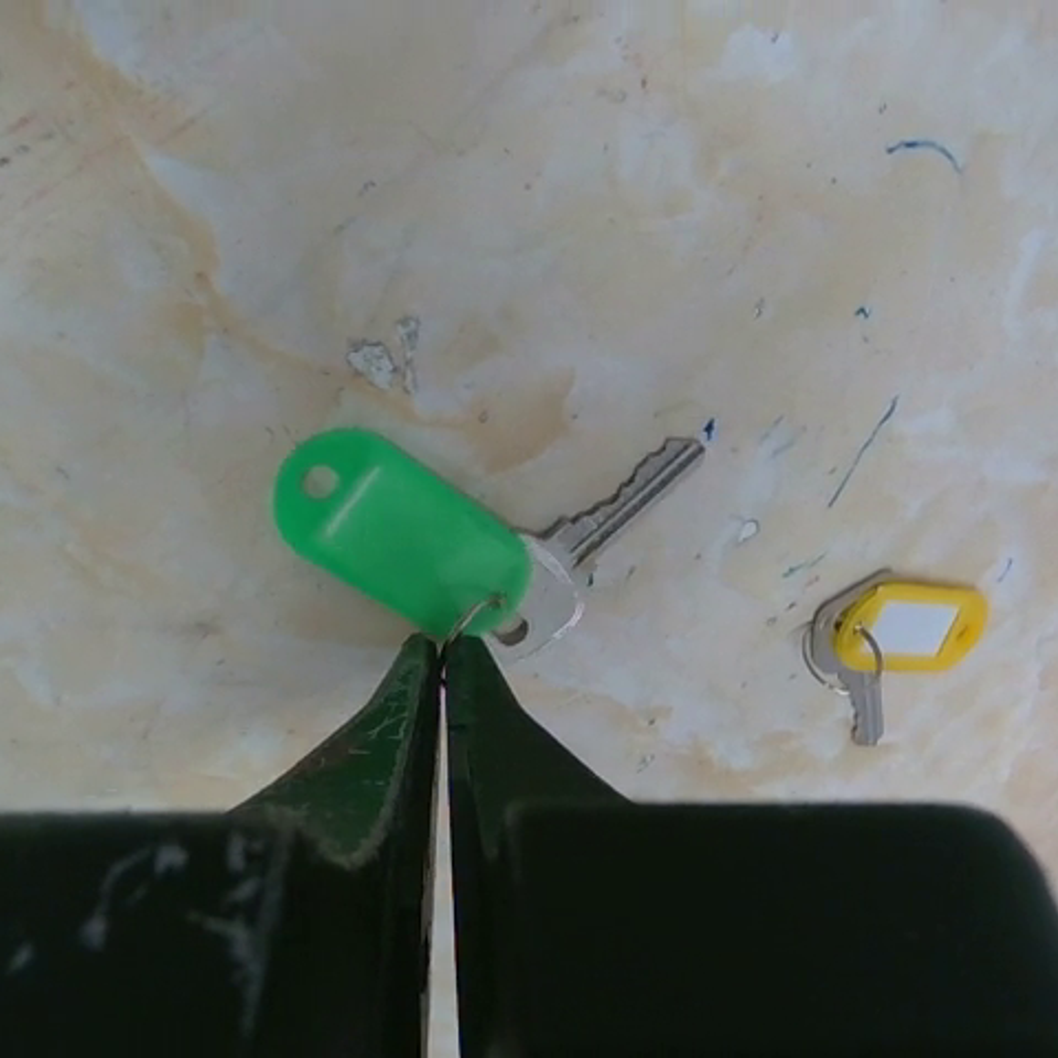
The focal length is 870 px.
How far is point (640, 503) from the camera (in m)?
0.16
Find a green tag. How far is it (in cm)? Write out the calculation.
Location: (393, 530)
Edge pixels: (363, 591), (438, 479)
Span in the image = sqrt((438 - 363)^2 + (591 - 479)^2) = 135 px
True span: about 2.2 cm
Depth = focal length * true span / span in the image = 870 * 2.2 / 135 = 14.2 cm
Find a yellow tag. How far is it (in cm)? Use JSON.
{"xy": [895, 635], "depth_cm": 19.6}
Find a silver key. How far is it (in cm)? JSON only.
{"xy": [613, 521], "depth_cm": 15.6}
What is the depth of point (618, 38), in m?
0.12
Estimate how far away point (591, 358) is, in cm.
14.0
